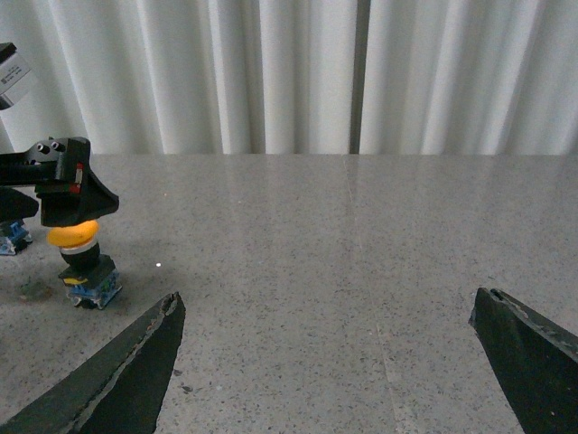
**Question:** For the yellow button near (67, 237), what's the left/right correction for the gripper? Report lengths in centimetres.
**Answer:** left: 18.5 cm

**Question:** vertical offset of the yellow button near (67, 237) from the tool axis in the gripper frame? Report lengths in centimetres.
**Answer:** down: 8.3 cm

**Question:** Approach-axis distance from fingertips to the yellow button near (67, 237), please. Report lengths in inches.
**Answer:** 6.4 in

